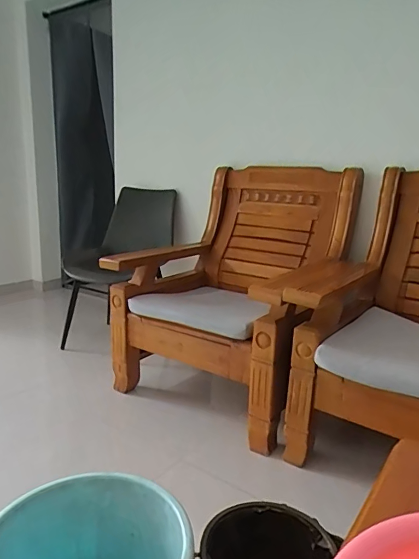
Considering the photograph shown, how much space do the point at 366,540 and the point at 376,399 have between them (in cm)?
80.1

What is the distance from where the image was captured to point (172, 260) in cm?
200.2

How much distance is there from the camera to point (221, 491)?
127.1cm

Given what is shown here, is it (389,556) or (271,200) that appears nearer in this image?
(389,556)

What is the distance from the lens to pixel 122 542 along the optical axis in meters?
0.850

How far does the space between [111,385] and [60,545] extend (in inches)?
38.72

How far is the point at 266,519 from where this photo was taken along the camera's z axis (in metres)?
0.951

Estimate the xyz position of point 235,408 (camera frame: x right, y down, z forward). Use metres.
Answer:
(0.131, 0.648, 2.178)

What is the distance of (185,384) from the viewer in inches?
77.91

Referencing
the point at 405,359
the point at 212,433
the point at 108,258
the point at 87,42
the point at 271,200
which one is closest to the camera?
the point at 405,359

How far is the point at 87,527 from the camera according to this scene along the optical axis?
2.749 feet

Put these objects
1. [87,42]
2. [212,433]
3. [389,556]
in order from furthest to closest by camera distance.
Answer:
[212,433], [87,42], [389,556]

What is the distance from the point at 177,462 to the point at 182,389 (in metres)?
0.530

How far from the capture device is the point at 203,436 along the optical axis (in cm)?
151.0

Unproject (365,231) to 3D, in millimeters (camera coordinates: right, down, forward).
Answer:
(585, -180, 1629)

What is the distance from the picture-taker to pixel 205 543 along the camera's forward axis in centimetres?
74.2

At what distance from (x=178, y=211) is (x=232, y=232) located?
1.604 ft

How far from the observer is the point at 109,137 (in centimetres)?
181.5

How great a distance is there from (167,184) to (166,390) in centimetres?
102.1

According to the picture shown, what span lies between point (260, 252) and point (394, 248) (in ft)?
1.781

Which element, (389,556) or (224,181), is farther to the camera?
(224,181)

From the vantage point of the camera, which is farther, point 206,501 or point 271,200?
point 271,200

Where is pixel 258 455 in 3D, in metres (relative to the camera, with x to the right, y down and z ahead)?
(0.158, 0.570, 1.399)
